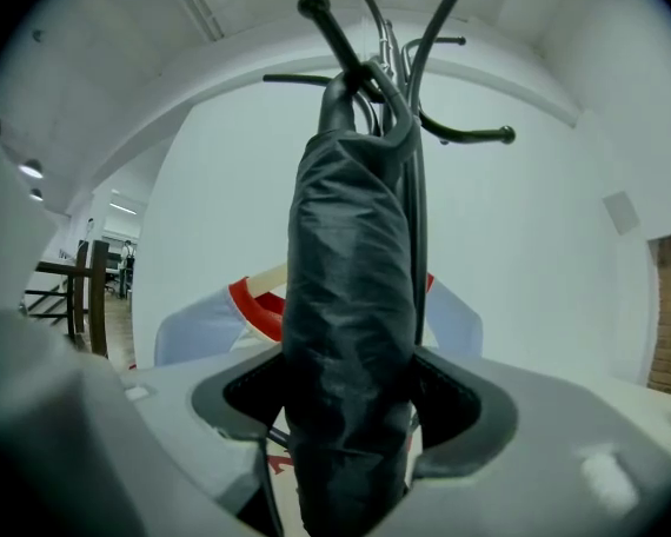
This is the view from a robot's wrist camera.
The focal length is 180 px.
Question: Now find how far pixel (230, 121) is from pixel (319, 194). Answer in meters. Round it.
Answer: approx. 0.75 meters

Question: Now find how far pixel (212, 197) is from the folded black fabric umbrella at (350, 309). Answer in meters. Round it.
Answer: approx. 0.62 meters

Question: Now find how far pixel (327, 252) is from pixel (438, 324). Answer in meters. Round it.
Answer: approx. 0.22 meters

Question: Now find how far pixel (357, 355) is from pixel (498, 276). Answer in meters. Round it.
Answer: approx. 0.54 meters

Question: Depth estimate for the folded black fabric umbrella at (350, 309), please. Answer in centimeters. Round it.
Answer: approx. 8 centimeters

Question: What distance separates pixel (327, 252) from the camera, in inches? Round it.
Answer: approx. 3 inches

